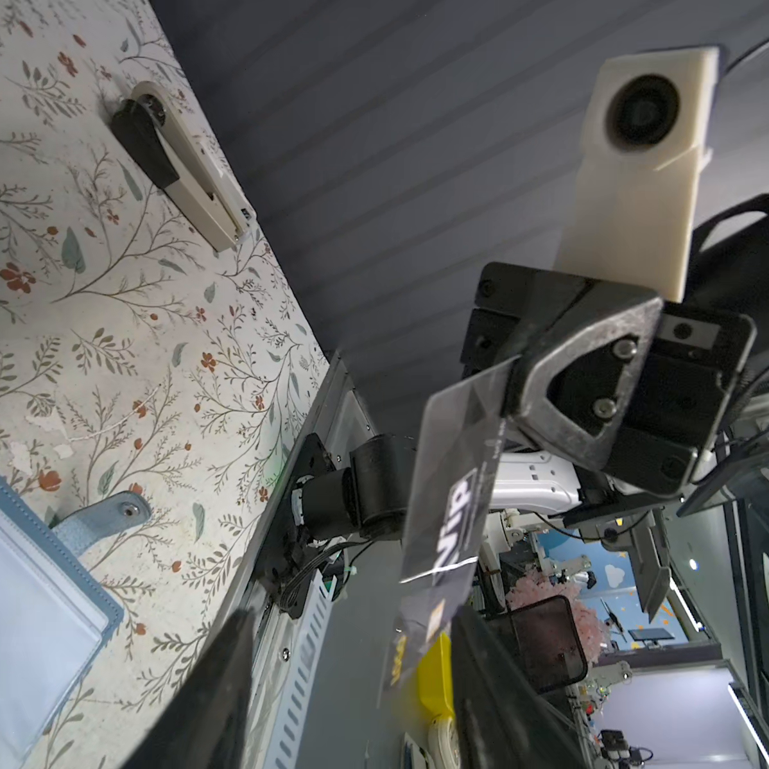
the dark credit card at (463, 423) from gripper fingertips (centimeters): 5.2
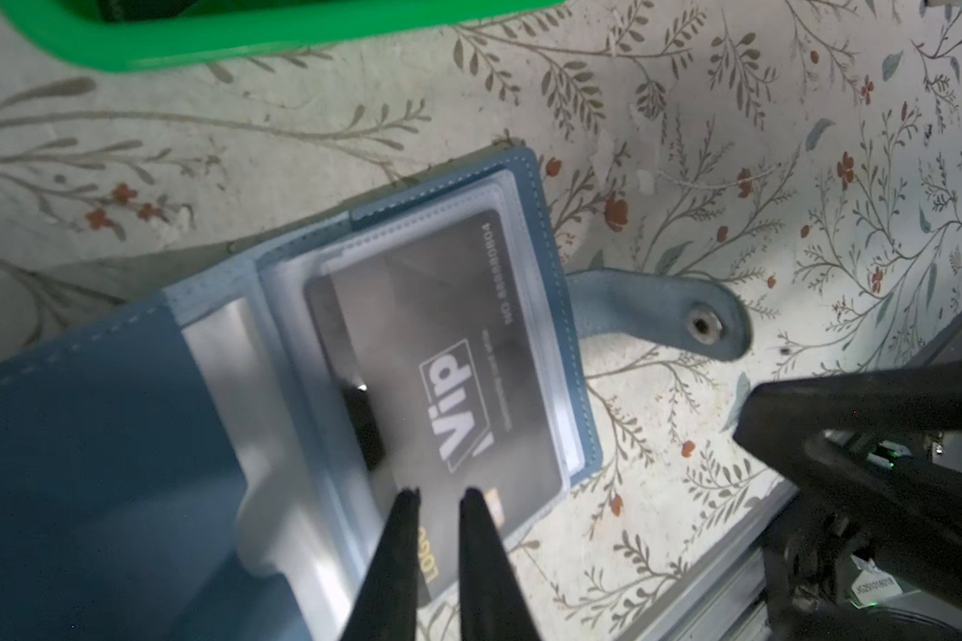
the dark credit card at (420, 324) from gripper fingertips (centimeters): 4.0
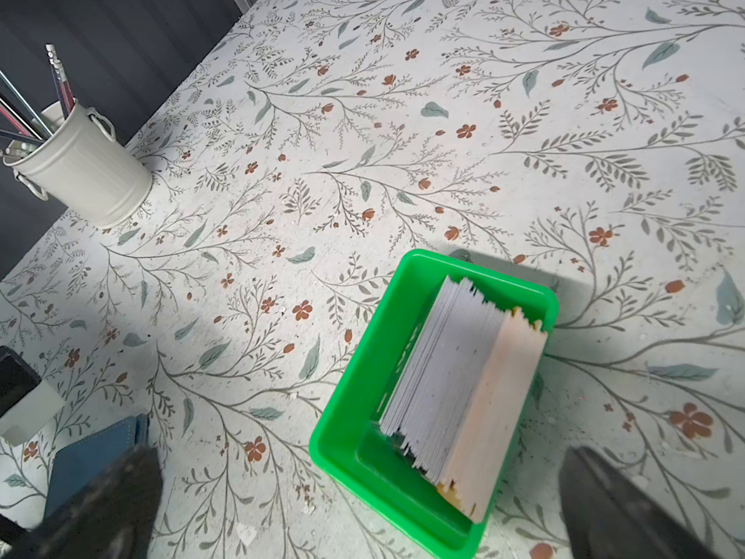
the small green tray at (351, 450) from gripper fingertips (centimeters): 15.1
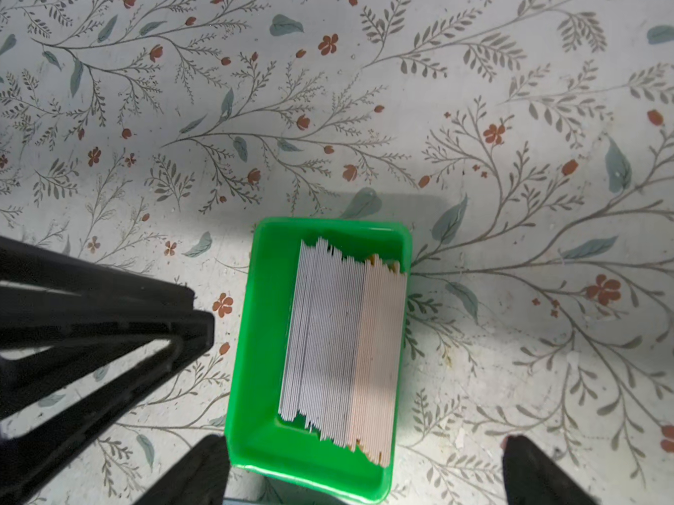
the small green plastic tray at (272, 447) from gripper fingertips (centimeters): 12.5
